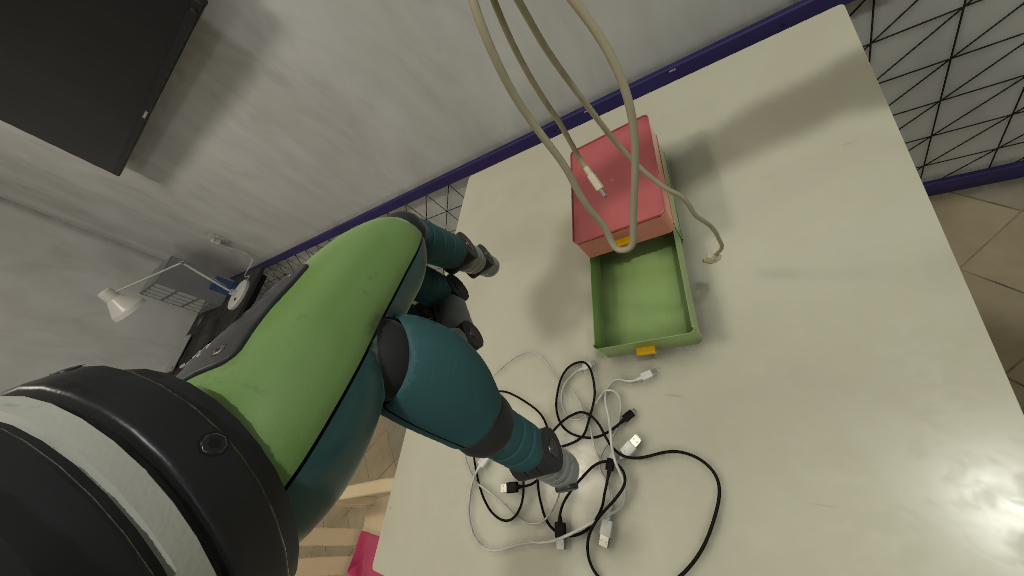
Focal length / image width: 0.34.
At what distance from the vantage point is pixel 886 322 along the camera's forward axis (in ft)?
1.34

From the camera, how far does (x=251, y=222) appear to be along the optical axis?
1752 millimetres

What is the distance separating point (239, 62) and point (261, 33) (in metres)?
0.14

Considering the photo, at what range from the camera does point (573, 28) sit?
2.559 ft

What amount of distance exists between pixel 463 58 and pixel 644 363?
0.79 metres

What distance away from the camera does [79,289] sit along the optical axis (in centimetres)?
207.4

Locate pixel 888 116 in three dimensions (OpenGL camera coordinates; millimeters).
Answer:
(503, 229, -497)

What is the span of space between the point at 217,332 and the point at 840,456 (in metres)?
2.37

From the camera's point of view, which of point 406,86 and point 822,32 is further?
point 406,86

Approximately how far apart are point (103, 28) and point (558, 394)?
1314 millimetres

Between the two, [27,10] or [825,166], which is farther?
[27,10]

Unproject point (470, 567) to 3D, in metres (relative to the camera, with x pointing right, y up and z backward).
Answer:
(-0.064, -0.433, -0.577)

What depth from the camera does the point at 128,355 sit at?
218.6cm

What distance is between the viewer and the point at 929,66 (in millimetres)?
742

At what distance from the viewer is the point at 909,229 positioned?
43.2 centimetres

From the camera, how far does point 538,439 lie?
13.9cm

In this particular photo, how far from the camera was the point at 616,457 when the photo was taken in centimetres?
51.8

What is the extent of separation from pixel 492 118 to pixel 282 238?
1391mm

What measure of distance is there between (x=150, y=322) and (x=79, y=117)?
160.3 cm

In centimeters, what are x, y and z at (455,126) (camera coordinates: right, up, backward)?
(-16.1, 46.0, -105.9)

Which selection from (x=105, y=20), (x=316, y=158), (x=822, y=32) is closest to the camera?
(x=822, y=32)

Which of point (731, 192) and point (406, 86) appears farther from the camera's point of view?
point (406, 86)

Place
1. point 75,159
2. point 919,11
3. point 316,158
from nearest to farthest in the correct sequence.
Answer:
point 919,11
point 316,158
point 75,159
